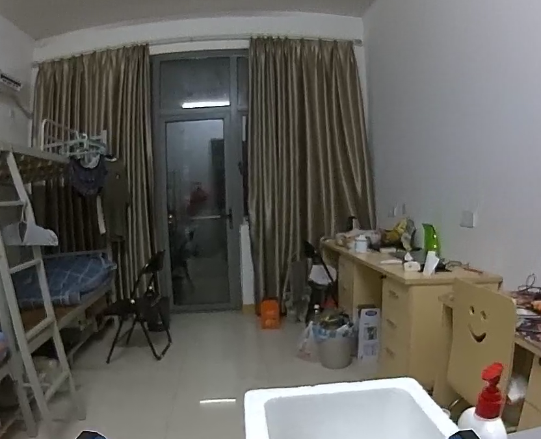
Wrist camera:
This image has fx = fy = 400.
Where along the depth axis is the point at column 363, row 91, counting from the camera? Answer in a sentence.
The z-distance from the camera to the point at column 363, row 91 is 3.97 m.
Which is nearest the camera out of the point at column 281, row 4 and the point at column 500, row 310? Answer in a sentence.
Of the point at column 281, row 4 and the point at column 500, row 310, the camera is closer to the point at column 500, row 310.
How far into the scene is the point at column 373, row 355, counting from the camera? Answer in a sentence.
The distance between the lens and the point at column 373, row 355 is 2.55 m.
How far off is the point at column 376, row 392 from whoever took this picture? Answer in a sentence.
The point at column 376, row 392 is at a depth of 0.36 m.
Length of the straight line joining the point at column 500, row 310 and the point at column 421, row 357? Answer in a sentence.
In the real scene, the point at column 500, row 310 and the point at column 421, row 357 are separated by 0.86 m, point to point.
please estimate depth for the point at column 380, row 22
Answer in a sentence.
The point at column 380, row 22 appears at a camera distance of 3.43 m.
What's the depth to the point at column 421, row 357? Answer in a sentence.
The depth at the point at column 421, row 357 is 1.77 m.
